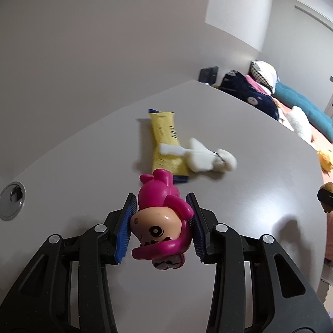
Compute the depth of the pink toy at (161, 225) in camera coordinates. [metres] about 0.083 metres
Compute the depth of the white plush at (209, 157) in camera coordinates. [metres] about 0.208 metres
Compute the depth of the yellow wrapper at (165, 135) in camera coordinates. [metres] about 0.223 metres
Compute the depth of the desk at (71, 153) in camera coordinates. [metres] about 0.215 metres
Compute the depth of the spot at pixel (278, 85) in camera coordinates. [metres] about 1.375 metres
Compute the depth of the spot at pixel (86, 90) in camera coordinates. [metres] about 0.214 metres
